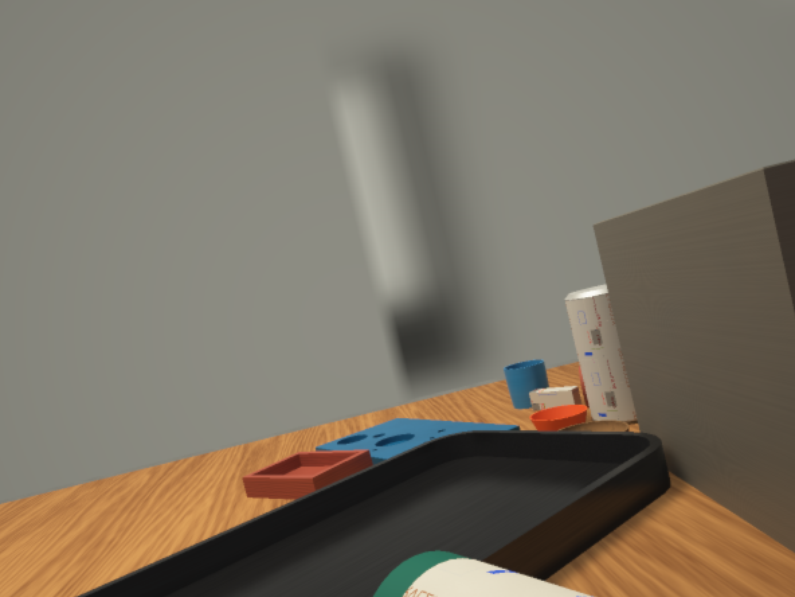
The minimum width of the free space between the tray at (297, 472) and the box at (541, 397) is 20.1 centimeters.
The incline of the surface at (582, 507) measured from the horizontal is 89°.
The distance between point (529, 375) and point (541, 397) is 3.3 centimeters.
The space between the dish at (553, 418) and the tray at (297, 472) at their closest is 15.6 centimeters.
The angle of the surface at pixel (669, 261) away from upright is 0°.
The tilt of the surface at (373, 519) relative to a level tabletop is 0°.
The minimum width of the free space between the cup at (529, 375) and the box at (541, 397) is 0.5 centimeters.
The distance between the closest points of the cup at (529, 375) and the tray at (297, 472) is 20.6 centimeters.
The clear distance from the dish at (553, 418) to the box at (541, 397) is 4.0 centimeters.
